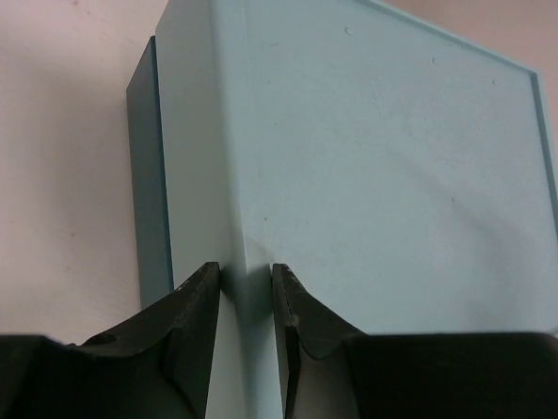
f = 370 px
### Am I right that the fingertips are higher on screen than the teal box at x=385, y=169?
No

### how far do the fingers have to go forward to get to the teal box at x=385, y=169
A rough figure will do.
~3 in

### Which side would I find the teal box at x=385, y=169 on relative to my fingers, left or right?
Right

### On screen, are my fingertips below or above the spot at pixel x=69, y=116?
Below

